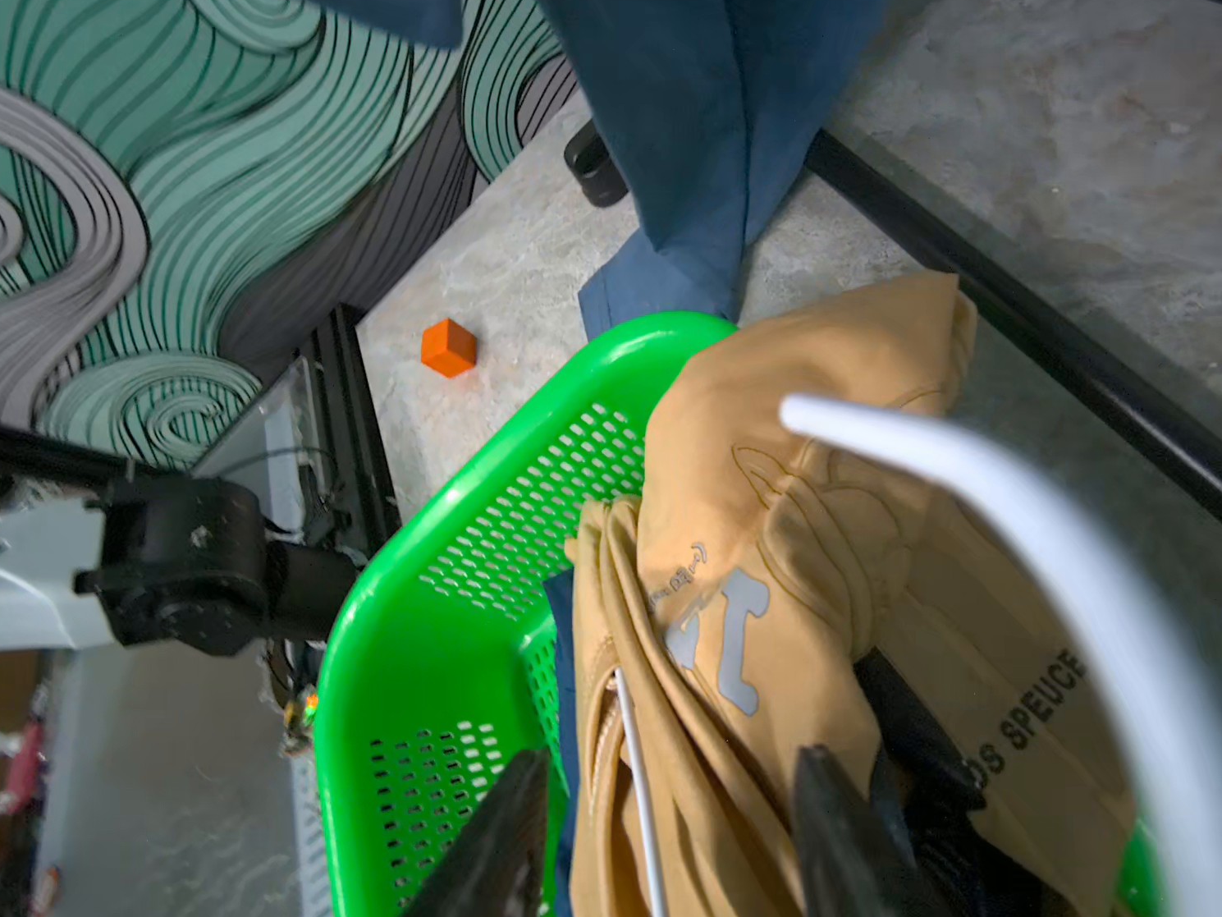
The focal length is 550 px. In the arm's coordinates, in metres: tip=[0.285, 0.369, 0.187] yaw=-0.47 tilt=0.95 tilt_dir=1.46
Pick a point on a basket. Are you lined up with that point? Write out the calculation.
Basket: pixel (440, 690)
Going straight down, the gripper lands at: (728, 764)
Offset right in the image ≈ -0.205 m
Offset up in the image ≈ 0.019 m
Image right, in the arm's axes = (cos(yaw), sin(yaw)) = (cos(-0.47), sin(-0.47)) = (0.892, -0.453)
Image up, in the arm's axes = (-sin(yaw), cos(yaw)) = (0.453, 0.892)
Move = offset right × image right + offset up × image up = -0.205 × (0.892, -0.453) + 0.019 × (0.453, 0.892) = (-0.174, 0.110) m
Goal = tip + move = (0.285, 0.369) + (-0.174, 0.110) = (0.111, 0.479) m
Length of the move = √((-0.174)² + 0.110²) = 0.206 m
Lined up (within 0.02 m)? 0.206 ≥ 0.02, so no
